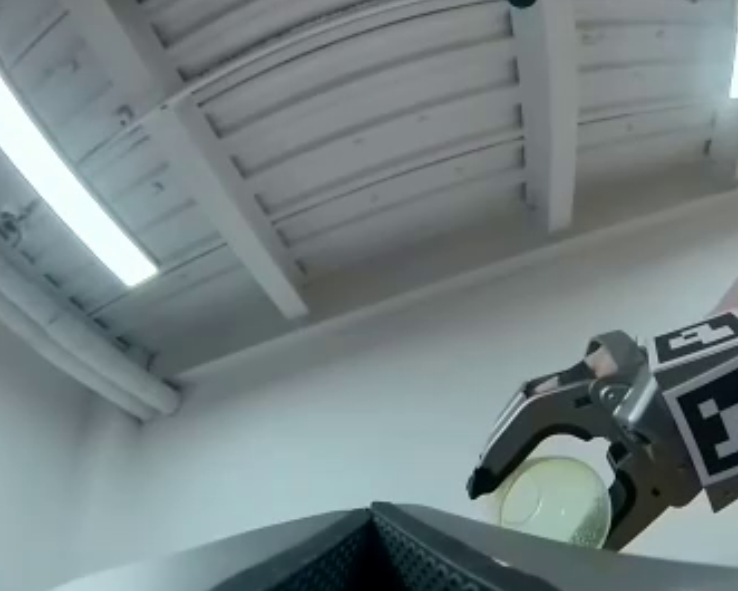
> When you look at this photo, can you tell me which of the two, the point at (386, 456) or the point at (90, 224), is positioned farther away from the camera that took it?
point at (386, 456)
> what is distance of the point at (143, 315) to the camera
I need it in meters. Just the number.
2.04
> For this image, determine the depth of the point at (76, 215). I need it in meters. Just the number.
1.01
